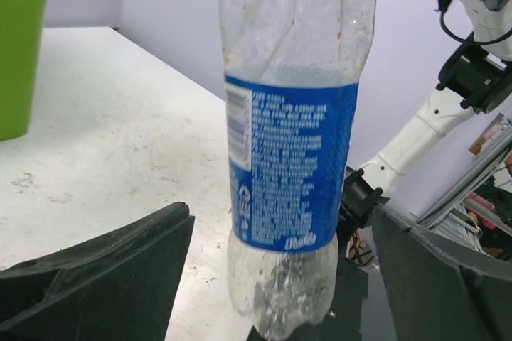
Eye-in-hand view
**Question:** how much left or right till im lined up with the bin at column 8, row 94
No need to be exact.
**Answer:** 35 centimetres left.

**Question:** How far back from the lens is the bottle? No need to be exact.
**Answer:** I'd say 11 centimetres.

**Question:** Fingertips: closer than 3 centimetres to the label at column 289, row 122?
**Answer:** No

